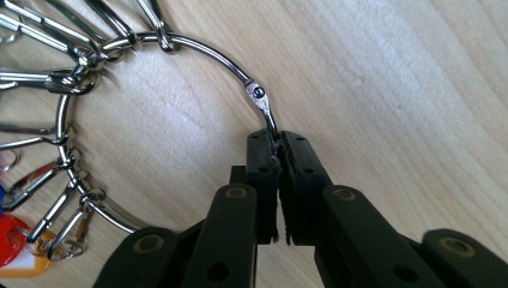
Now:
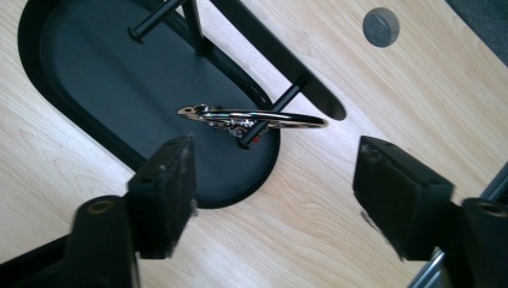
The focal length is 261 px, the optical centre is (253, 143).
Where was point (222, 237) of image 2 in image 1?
[318, 35]
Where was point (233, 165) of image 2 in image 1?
out of view
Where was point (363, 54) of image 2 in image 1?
out of view
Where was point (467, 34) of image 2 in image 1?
out of view
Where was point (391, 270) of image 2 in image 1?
out of view
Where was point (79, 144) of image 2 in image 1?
out of view
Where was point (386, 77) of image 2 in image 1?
out of view
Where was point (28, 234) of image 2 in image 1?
out of view
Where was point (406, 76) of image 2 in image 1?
out of view
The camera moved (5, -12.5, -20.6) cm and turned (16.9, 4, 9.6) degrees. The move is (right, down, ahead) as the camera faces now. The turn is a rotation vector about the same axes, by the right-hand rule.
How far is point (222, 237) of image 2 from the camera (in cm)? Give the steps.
Same point in image 1: (318, 35)
Lens distortion: small
With the camera's turn undone = (318, 35) rotated by (-16.9, -4, -9.6) degrees = (284, 111)
Shift in y = 111 - 237 = -126 px
Pixels from centre = 111 - 143 = -32 px
Depth = (focal length * move down - pixels from centre * move ahead) / shift = (261 * (-12.5) - (-32) * (-20.6)) / (-126) = (-3262.5 - 659.2) / (-126) = -3921.7 / (-126) = 31.1 cm
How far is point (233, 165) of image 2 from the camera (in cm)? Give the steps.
Same point in image 1: out of view, so can't triangulate
Depth ≈ 30.9 cm
